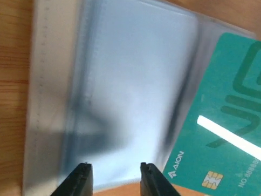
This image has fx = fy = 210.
To center the card holder seen at <128, 79> on the tool axis, the gripper moves 5 mm to the right and 38 mm up.
The depth of the card holder seen at <128, 79> is 97 mm.
